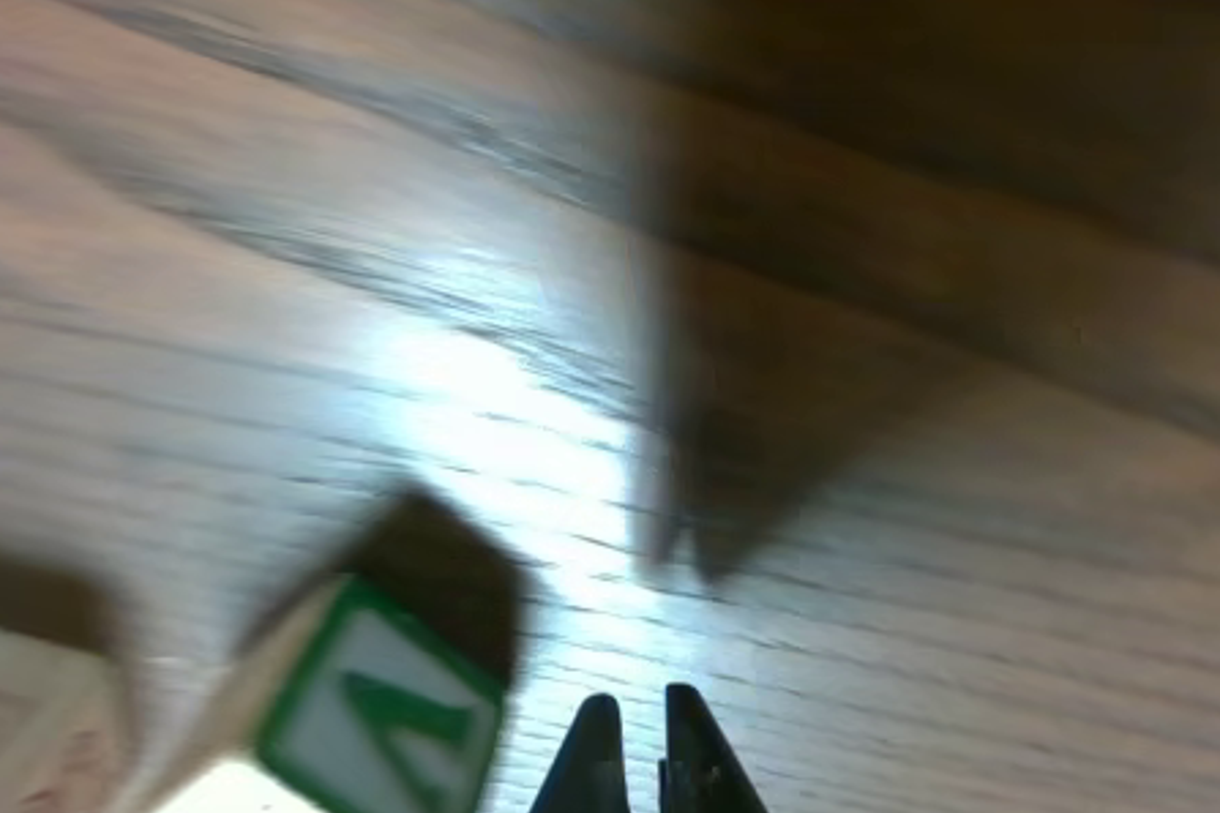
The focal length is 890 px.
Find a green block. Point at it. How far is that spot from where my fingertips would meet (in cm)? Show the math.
Where the fingertips would meet: pixel (614, 766), depth ~ 9.5 cm
Green block: pixel (380, 729), depth ~ 10.1 cm
Forward = object depth - fingertip depth = 10.1 - 9.5 = 0.6 cm
Right of the fingertips ~ -2.7 cm
Down from the fingertips ~ -0.2 cm
Total distance = sqrt(forward**2 + right**2 + down**2) = sqrt(0.6**2 + (-2.7)**2 + (-0.2)**2) = 2.8 cm
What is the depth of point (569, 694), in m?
0.117
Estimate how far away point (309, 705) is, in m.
0.097
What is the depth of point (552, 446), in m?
0.098
